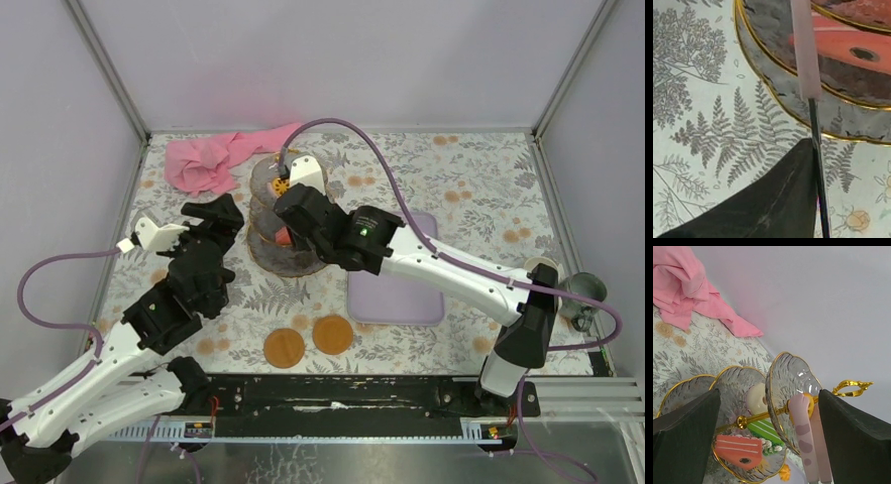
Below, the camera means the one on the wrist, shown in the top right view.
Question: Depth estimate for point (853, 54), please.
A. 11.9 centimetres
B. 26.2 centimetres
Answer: B

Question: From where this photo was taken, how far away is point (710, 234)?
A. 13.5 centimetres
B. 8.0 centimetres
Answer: B

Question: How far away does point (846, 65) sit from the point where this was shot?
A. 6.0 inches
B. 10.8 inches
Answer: B

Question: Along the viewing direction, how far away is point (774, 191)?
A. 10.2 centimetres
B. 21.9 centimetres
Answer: A

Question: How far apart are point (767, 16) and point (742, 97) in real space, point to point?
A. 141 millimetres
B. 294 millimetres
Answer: A

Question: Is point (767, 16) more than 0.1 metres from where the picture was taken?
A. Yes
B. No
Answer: A

